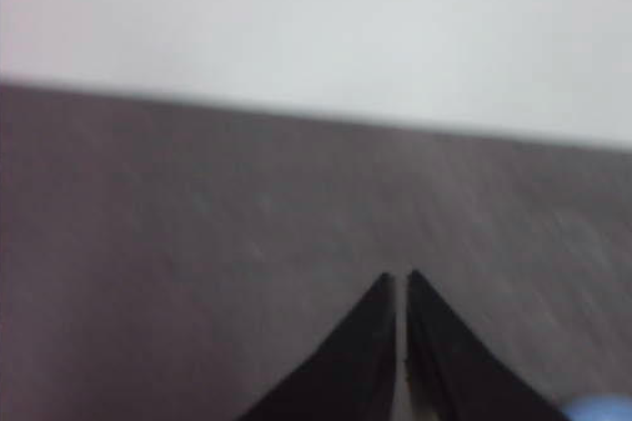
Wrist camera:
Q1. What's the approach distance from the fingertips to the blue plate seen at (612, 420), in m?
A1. 0.268 m

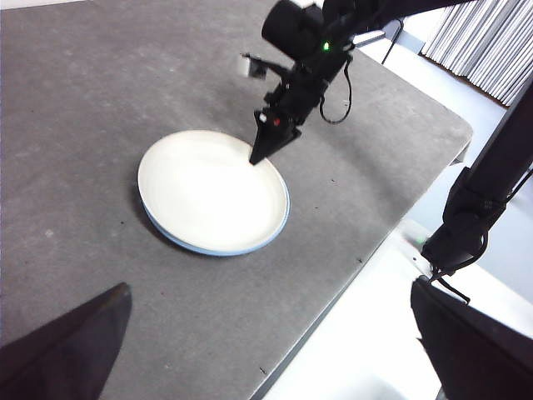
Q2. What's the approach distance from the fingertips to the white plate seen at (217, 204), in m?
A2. 0.389 m

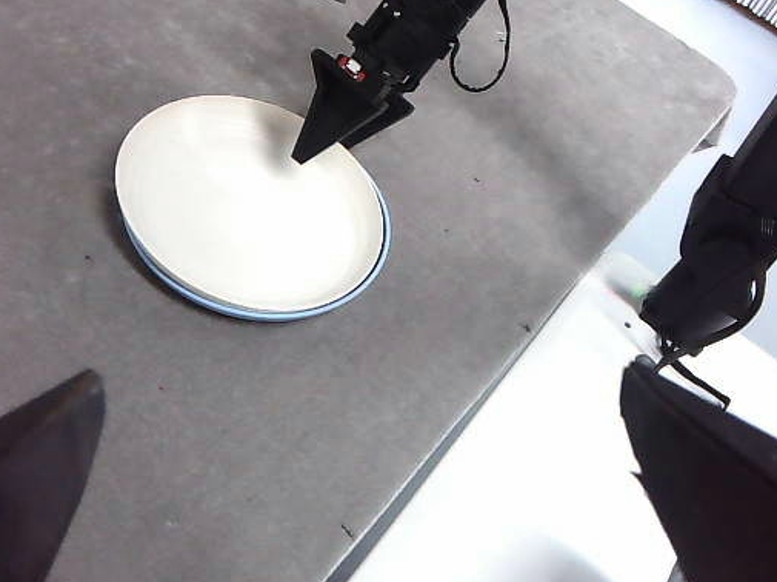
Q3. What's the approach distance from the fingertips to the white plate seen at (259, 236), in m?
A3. 0.379 m

